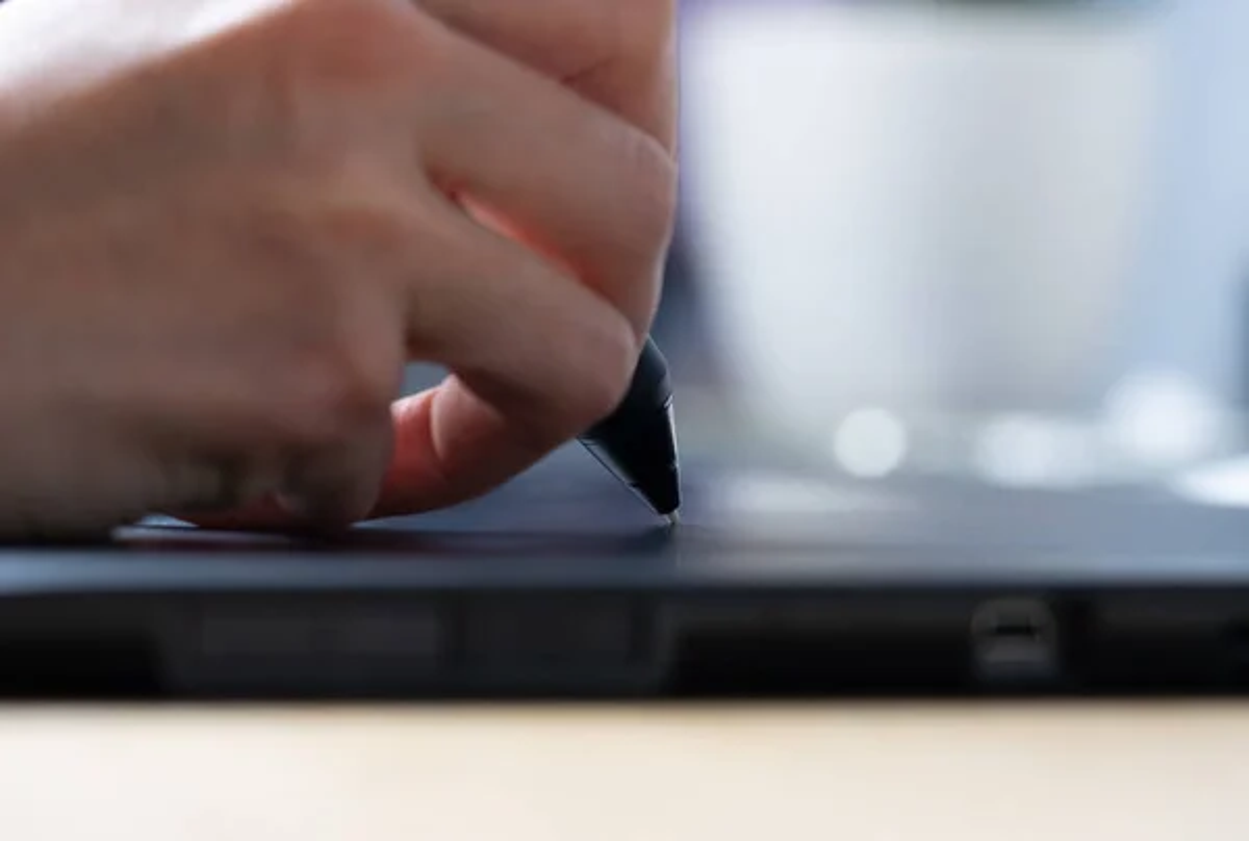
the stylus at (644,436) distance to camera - 316 millimeters.
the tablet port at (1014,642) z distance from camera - 260 millimeters.
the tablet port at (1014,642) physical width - 11 millimeters.
